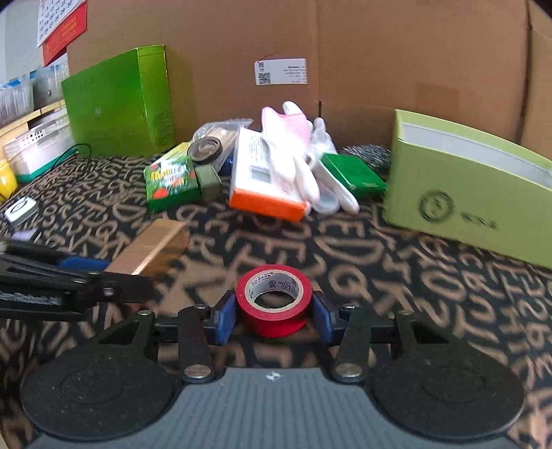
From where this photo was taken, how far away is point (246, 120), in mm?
about 342 millimetres
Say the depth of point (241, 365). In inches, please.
about 5.4 inches
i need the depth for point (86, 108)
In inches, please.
about 15.5 inches
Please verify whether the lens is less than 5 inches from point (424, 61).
no
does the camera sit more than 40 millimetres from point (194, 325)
yes
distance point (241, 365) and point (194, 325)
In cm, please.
about 7.2 centimetres
